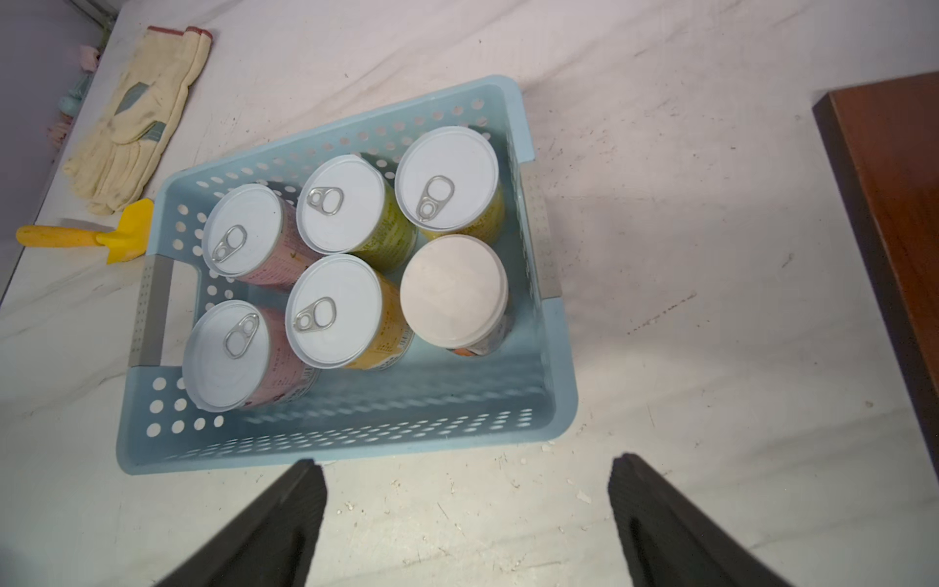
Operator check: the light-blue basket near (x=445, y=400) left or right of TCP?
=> left
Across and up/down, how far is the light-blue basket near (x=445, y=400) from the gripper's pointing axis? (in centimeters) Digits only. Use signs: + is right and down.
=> (-1.6, 10.1)
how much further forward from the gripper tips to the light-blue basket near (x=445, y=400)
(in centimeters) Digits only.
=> 13.1
